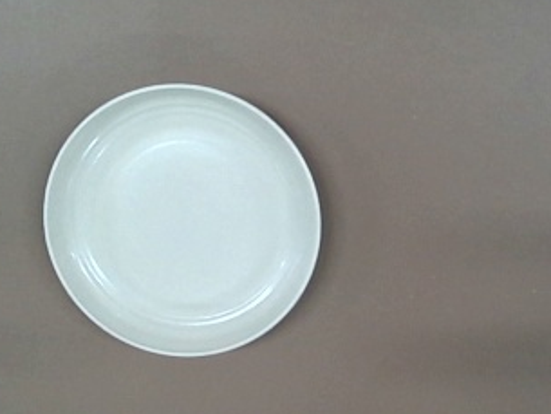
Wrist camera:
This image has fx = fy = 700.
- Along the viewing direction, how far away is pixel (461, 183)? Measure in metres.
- Pixel (461, 183) sits about 0.511 metres away.
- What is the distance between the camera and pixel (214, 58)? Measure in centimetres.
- Roughly 50.5 centimetres.
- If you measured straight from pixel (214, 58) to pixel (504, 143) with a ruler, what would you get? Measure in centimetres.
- They're about 21.6 centimetres apart.
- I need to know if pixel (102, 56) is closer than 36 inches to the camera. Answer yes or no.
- yes
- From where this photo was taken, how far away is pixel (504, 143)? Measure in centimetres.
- 50.4 centimetres.
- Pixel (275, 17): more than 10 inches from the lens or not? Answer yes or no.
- yes
